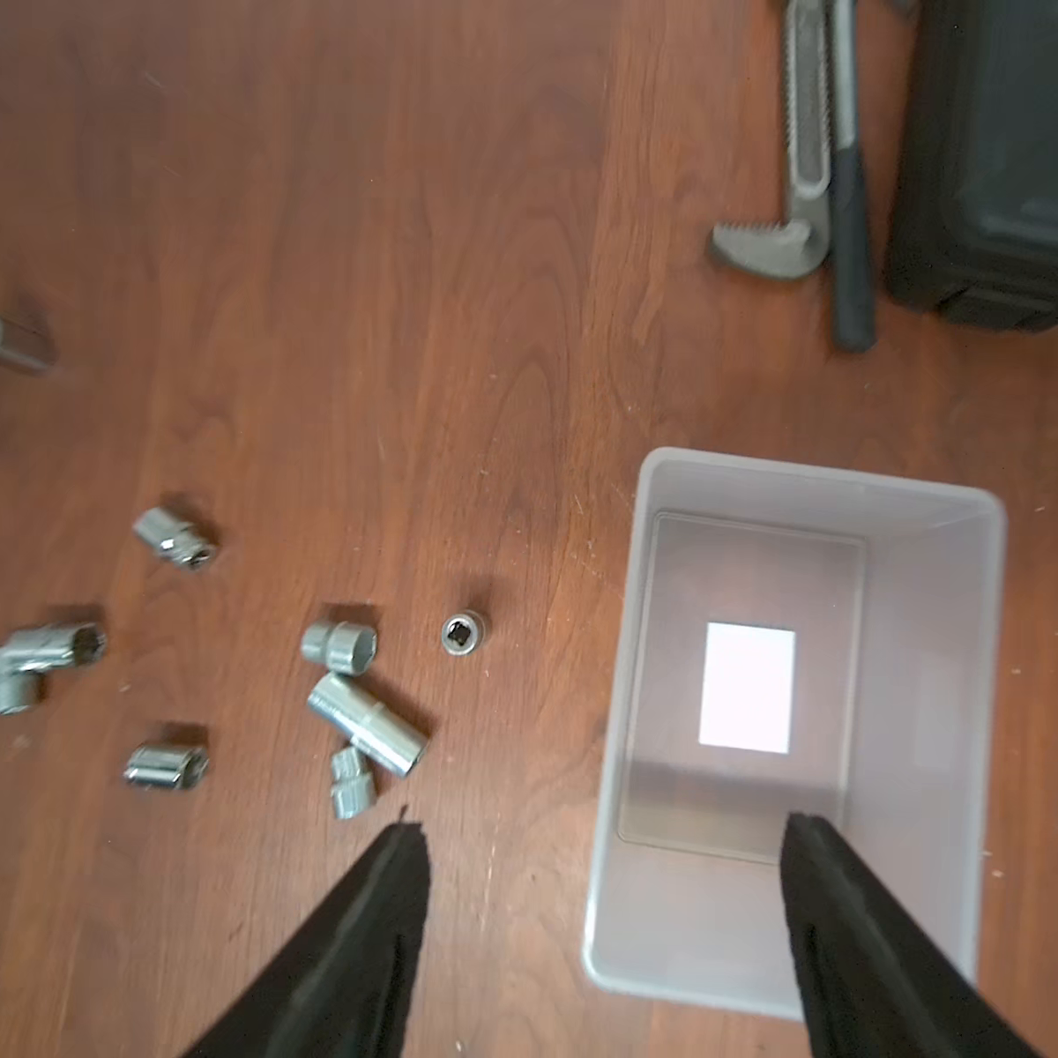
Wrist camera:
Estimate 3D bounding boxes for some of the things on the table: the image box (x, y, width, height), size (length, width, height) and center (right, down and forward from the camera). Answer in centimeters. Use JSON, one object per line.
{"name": "silver metal socket", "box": [301, 620, 76, 56], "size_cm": [2.5, 1.8, 1.8], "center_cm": [-7.7, 4.5, 26.3]}

